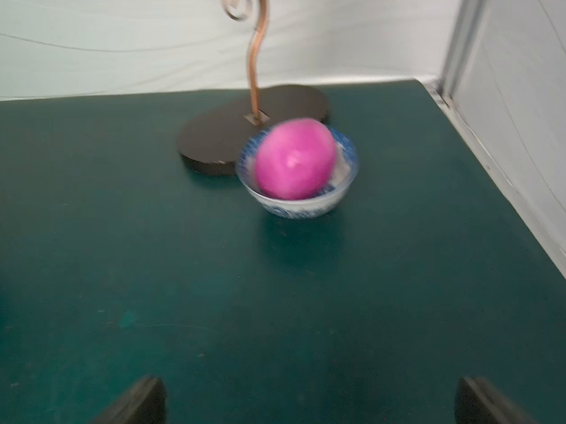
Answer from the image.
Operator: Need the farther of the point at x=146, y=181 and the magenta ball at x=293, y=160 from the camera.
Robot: the point at x=146, y=181
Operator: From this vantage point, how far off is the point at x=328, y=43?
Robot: ~50.0 centimetres
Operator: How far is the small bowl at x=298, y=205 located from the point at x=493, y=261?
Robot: ~20.1 centimetres
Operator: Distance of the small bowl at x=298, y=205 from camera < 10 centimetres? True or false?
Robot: false
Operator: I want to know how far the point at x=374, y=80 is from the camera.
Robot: ~54.3 centimetres
